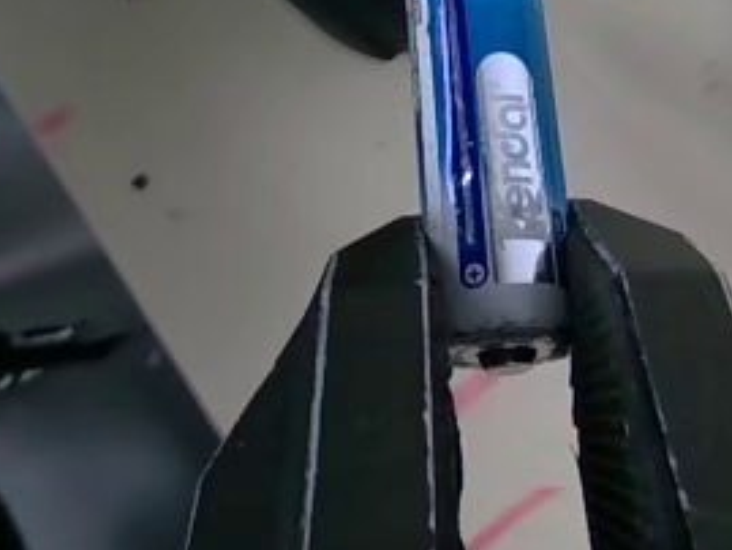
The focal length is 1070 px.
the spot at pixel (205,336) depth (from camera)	19.5 centimetres.
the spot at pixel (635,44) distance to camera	17.7 centimetres.
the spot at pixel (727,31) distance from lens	17.2 centimetres.
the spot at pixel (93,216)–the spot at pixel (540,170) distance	13.0 centimetres.
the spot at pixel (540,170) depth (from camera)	9.5 centimetres.
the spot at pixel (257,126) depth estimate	19.7 centimetres.
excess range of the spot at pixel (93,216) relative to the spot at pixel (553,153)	10.9 centimetres.
